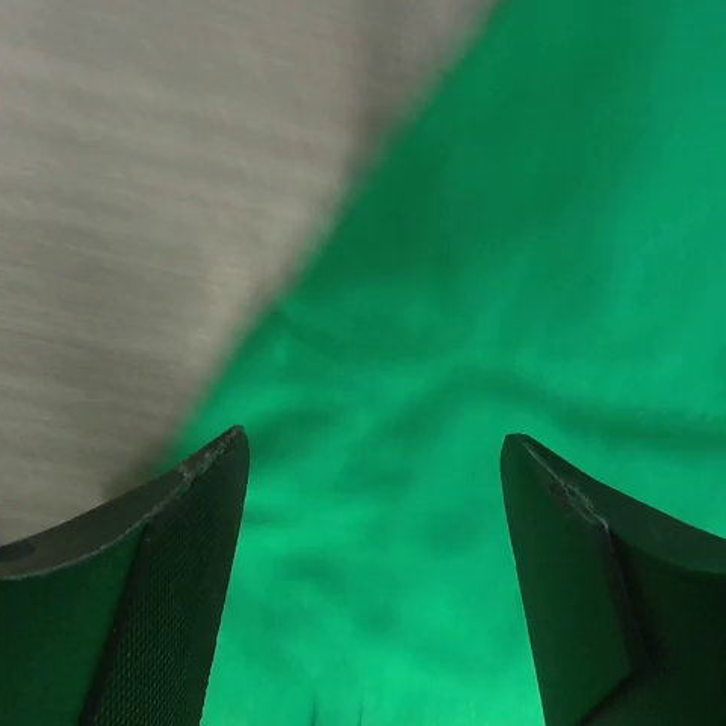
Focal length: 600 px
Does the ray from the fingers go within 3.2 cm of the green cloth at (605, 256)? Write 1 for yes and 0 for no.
0
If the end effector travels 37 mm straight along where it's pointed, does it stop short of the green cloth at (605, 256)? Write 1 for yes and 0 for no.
1
